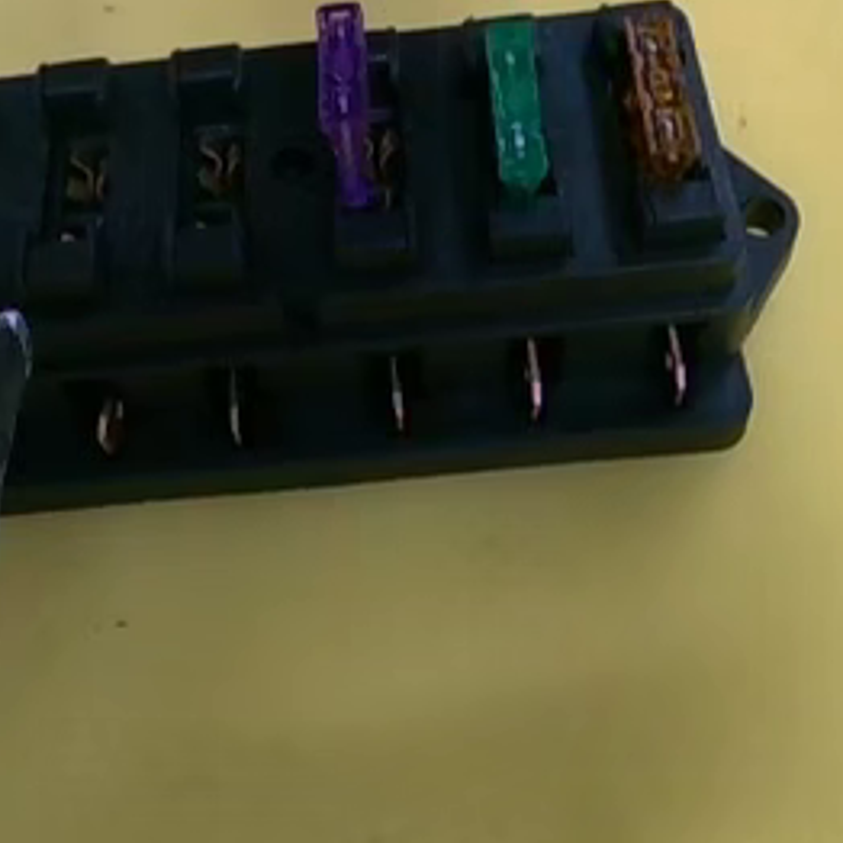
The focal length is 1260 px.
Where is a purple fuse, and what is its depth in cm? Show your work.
Pixel: (345, 59)
Edges: (339, 4), (350, 206)
Span in pixels = sqrt((350 - 339)^2 + (206 - 4)^2) = 202 px
Real span: about 2.3 cm
Distance = focal length * real span / span in pixels = 1260 * 2.3 / 202 = 14.3 cm
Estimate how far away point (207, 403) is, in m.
0.147
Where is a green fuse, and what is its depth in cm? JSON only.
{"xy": [509, 43], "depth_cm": 13.9}
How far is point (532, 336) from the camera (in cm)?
13.8
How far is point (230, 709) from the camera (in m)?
0.136
